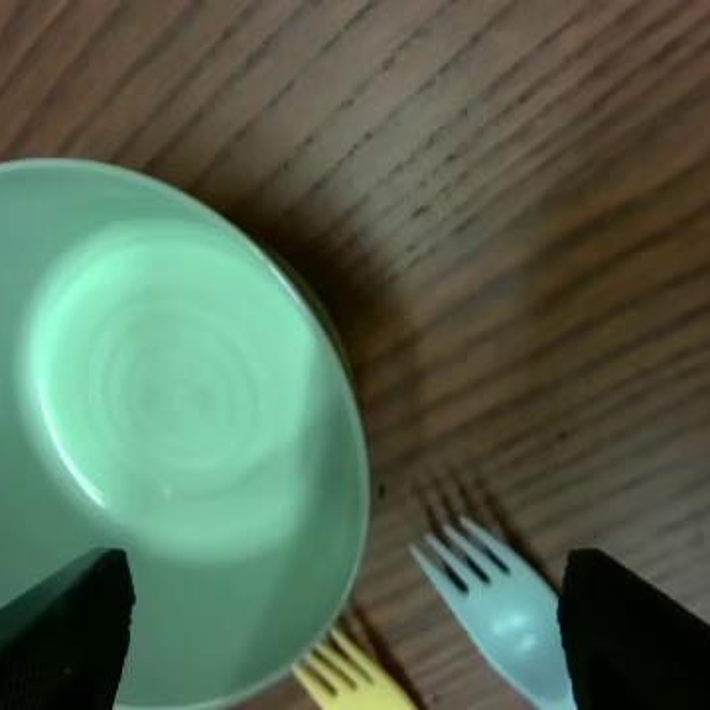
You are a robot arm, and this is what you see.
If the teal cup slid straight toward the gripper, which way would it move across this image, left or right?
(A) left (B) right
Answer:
(B) right
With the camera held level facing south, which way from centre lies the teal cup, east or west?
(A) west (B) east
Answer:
(B) east
